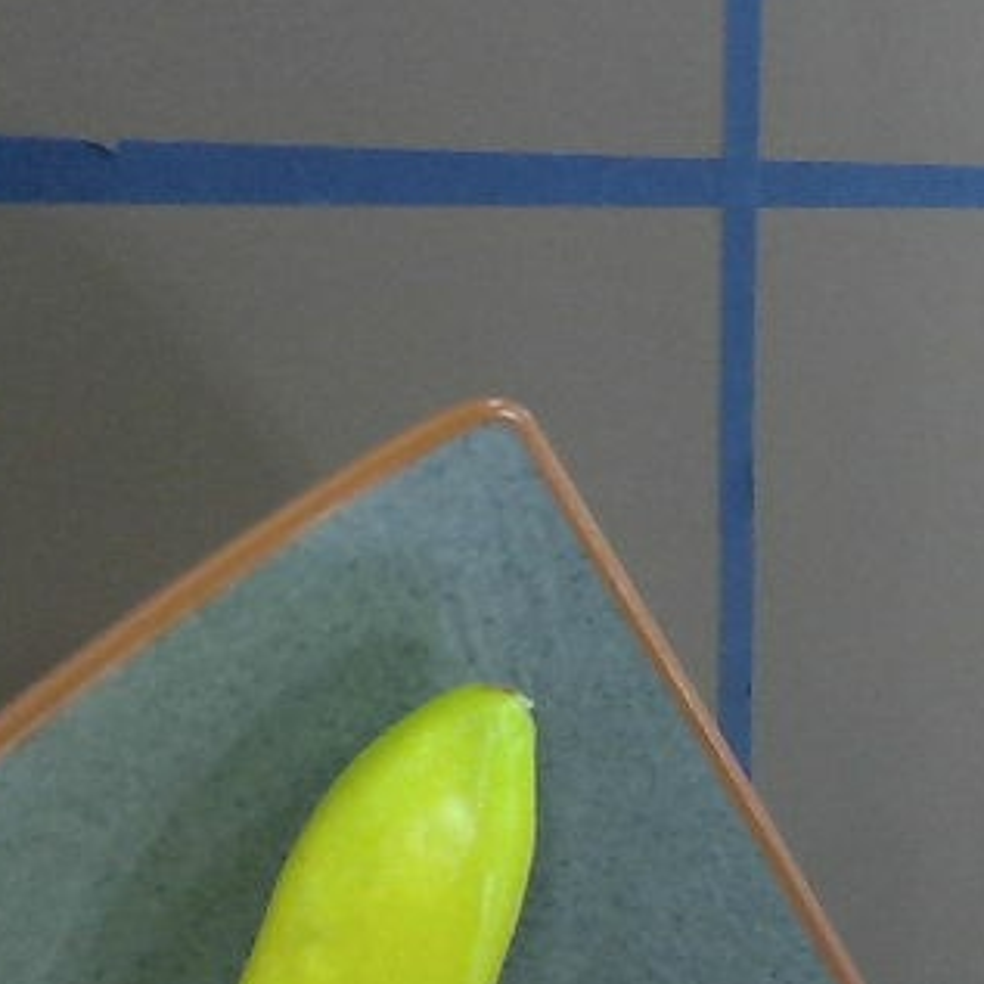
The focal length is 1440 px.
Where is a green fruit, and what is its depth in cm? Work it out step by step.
Location: (370, 976)
Edges: (275, 895), (496, 977)
Apparent size = sqrt((496 - 275)**2 + (977 - 895)**2) = 236 px
True size ~ 3.1 cm
Distance from the camera = focal length * true size / apparent size = 1440 * 3.1 / 236 = 18.9 cm
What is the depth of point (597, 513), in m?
0.296
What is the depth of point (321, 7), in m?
0.248
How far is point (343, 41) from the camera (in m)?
0.251
